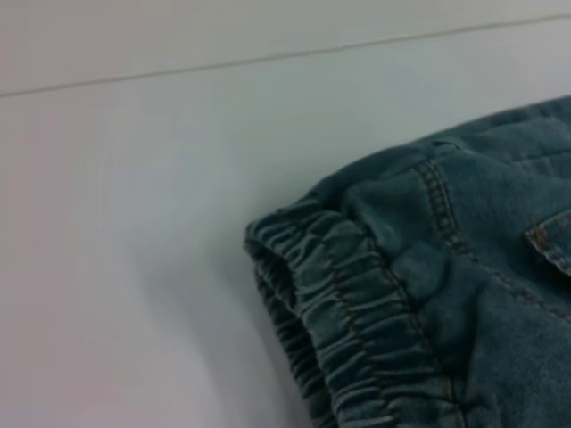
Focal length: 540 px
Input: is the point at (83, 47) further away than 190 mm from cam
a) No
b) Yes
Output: b
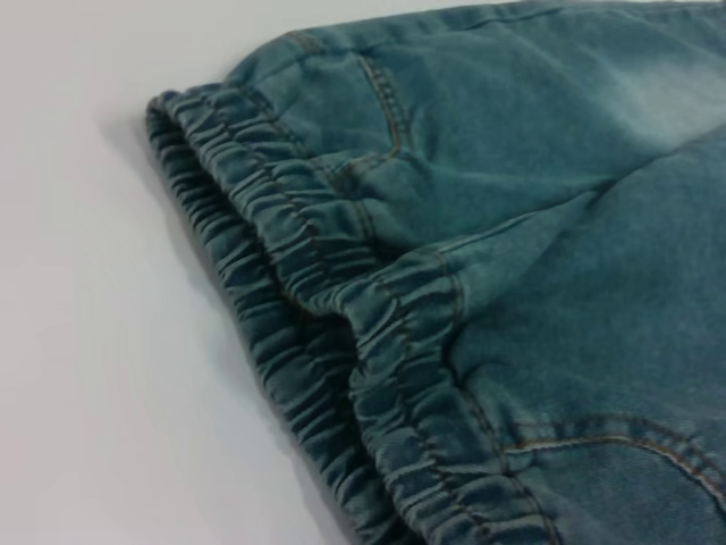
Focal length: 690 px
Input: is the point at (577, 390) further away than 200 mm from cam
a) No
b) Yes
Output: b
